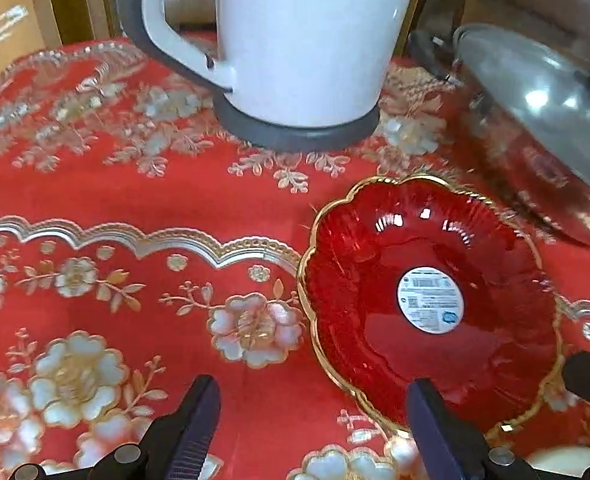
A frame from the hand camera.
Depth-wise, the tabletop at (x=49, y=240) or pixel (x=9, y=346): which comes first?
pixel (x=9, y=346)
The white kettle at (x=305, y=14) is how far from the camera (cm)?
18.8cm
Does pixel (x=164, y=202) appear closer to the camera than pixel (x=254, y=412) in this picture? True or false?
false
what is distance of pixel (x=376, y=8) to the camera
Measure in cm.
19.2cm
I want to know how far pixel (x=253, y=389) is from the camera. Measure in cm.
17.1cm
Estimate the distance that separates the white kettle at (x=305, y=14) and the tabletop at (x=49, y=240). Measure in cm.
21.6cm
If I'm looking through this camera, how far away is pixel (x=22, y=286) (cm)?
19.1cm
